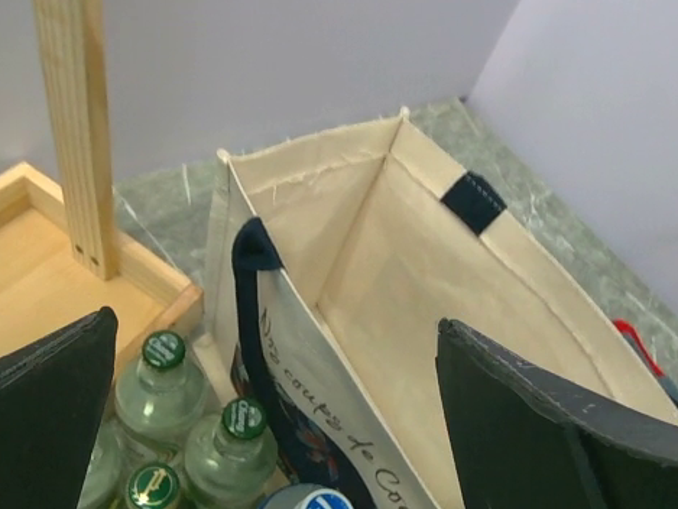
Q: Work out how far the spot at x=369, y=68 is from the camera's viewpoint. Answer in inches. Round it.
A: 30
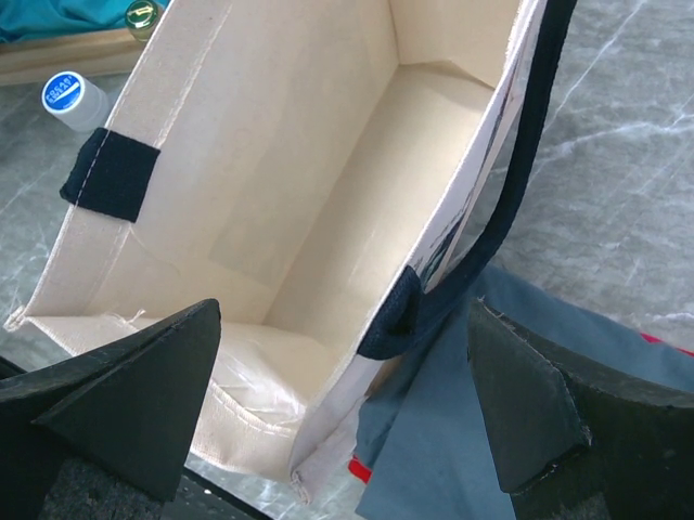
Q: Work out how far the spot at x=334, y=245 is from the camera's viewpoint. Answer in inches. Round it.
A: 17
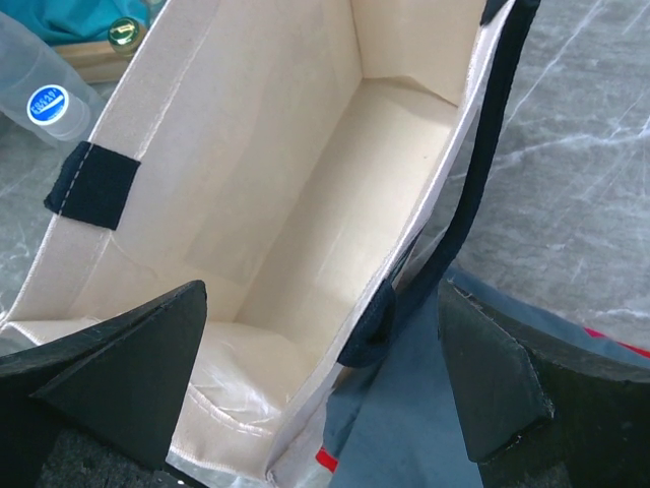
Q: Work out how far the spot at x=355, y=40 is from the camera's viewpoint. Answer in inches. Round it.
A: 16
